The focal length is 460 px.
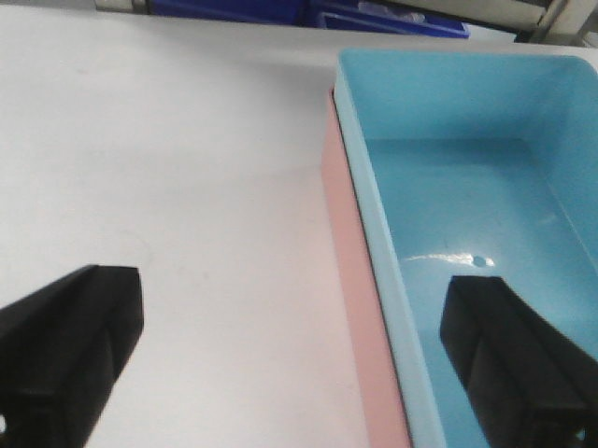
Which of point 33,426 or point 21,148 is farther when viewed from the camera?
point 21,148

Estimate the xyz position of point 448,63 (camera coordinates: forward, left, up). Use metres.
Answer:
(0.392, -0.136, 0.118)

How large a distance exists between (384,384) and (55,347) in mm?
222

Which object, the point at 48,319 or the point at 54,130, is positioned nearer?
the point at 48,319

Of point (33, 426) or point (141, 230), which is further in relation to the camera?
point (141, 230)

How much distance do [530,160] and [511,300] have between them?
428 mm

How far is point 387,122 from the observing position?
0.443 meters

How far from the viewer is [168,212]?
0.388m

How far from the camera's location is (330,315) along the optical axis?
0.358 metres

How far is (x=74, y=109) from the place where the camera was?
1.441ft

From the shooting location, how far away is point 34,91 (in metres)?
0.445

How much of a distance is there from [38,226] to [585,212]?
0.463 m

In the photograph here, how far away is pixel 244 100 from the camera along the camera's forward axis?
483mm

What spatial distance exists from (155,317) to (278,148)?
0.198 meters

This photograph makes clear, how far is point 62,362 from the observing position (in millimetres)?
78

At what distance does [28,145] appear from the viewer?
16.01 inches

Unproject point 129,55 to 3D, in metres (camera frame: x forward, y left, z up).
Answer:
(0.495, 0.169, 0.158)
